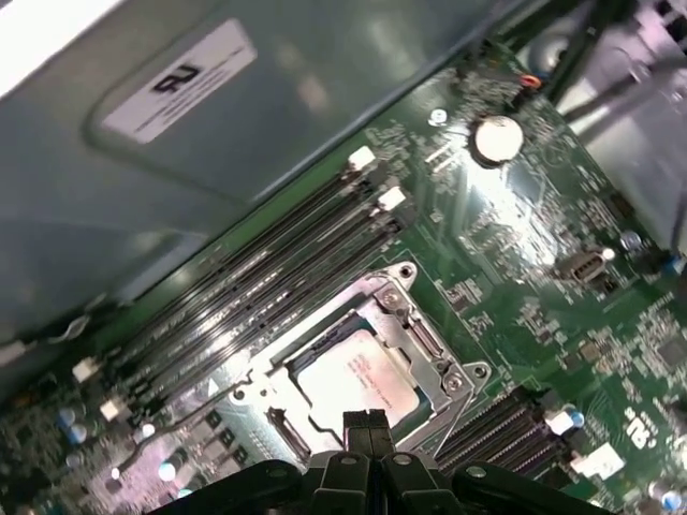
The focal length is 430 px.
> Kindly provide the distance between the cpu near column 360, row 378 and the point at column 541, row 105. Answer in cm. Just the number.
14.4
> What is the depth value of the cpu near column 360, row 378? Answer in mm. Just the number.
184
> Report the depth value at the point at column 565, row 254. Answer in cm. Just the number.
18.8
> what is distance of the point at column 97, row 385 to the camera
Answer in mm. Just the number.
180
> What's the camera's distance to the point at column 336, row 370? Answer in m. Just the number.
0.184
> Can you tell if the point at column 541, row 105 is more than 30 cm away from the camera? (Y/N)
N
